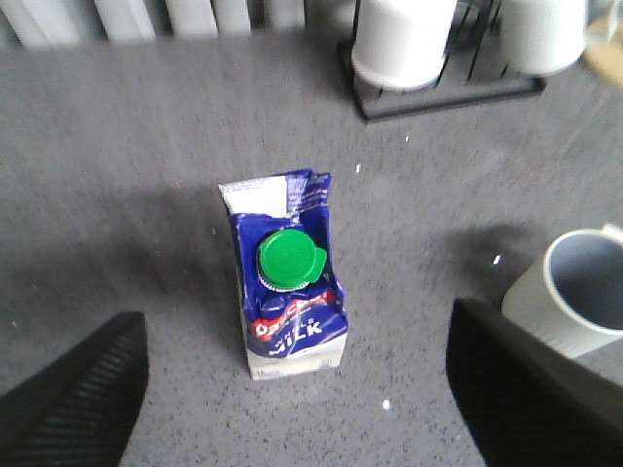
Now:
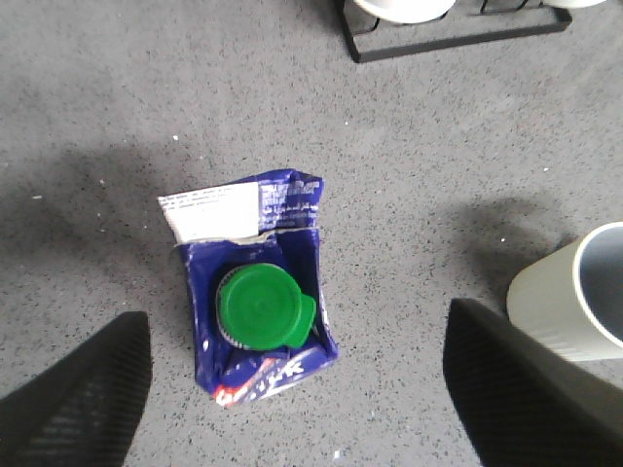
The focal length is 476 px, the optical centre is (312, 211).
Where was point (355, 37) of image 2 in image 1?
[364, 104]
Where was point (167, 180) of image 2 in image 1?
[211, 214]
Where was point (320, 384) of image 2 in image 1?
[339, 378]
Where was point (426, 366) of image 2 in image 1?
[432, 364]
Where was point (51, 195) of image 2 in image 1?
[118, 226]
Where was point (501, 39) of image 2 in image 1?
[486, 102]
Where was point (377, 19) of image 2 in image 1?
[380, 89]
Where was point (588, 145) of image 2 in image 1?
[566, 182]
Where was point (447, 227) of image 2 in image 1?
[447, 249]
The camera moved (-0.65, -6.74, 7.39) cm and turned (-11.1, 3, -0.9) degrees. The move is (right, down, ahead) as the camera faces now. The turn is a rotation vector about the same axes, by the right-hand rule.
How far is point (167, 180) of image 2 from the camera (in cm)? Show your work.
Same point in image 1: (211, 214)
Lens distortion: small
With the camera's turn undone = (211, 214) rotated by (11.1, -3, 0.9) degrees = (183, 118)
Parallax in y = 118 - 180 = -62 px
Pixels from centre = 118 - 211 = -93 px
Depth = (focal length * move down - pixels from centre * move ahead) / parallax = (476 * (-6.74) - (-93) * 7.39) / (-62) = (-3208.24 - (-687.27)) / (-62) = -2520.97 / (-62) = 40.7 cm
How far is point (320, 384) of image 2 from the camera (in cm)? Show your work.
Same point in image 1: (339, 378)
Lens distortion: small
With the camera's turn undone = (339, 378) rotated by (11.1, -3, 0.9) degrees = (312, 280)
Parallax in y = 280 - 384 = -104 px
Pixels from centre = 280 - 211 = 69 px
Depth = (focal length * move down - pixels from centre * move ahead) / parallax = (476 * (-6.74) - 69 * 7.39) / (-104) = (-3208.24 - 509.91) / (-104) = -3718.15 / (-104) = 35.8 cm
